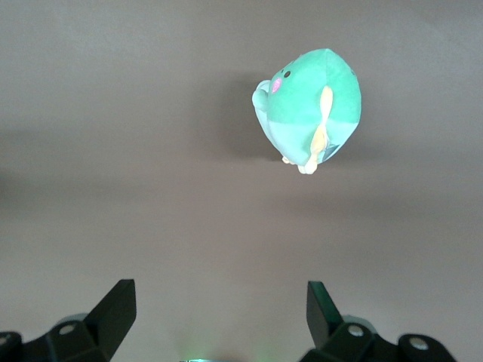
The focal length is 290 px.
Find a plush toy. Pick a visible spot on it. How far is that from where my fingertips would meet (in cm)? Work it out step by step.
Where the fingertips would meet: at (224, 288), depth: about 16.4 cm
Plush toy: at (307, 108), depth: about 29.2 cm
Ahead = object depth - fingertip depth = 29.2 - 16.4 = 12.8 cm
Right of the fingertips: about 7.5 cm
Down from the fingertips: about -13.3 cm
Distance = sqrt(ahead^2 + right^2 + down^2) = sqrt(12.8^2 + 7.5^2 + (-13.3)^2) = 19.9 cm
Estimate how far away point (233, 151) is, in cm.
48.7
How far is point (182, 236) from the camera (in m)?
0.540
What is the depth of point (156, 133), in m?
0.479
